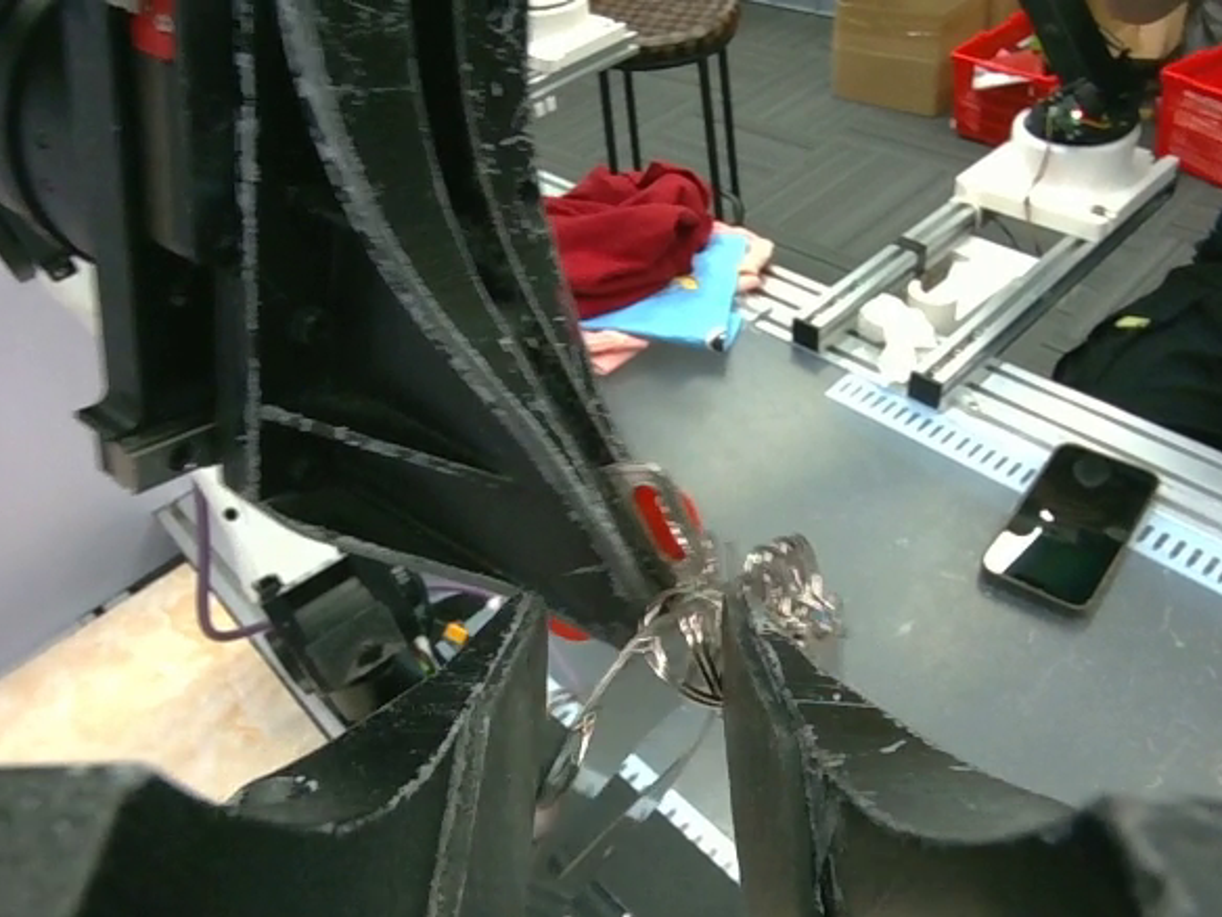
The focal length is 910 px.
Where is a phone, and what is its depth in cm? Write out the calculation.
Location: (1072, 524)
Edges: (1023, 499), (1117, 553)
Span in pixels = √((1117 − 1023)² + (553 − 499)²) = 108 px
Physical span ≈ 7.0 cm
Depth = focal length × physical span / span in pixels = 910 × 7.0 / 108 = 59.0 cm
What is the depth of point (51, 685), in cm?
65.2
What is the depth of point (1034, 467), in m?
0.68
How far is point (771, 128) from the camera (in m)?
2.88
